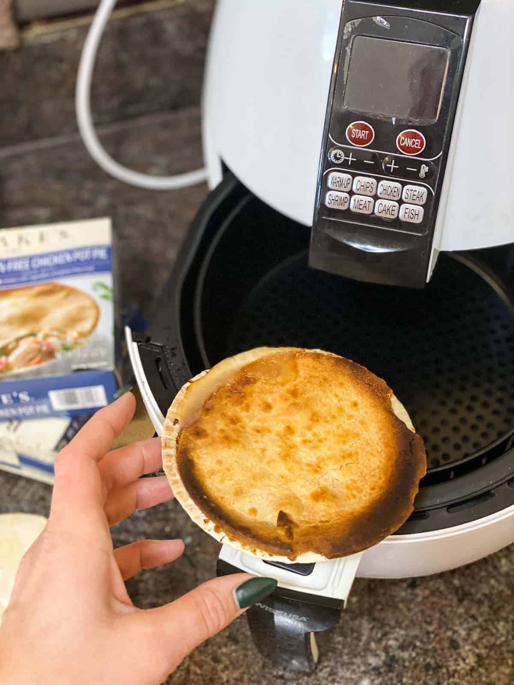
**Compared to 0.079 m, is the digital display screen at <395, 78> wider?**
No

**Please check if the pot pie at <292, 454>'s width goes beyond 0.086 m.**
Yes

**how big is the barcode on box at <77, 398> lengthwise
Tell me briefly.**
Probably 0.035 m.

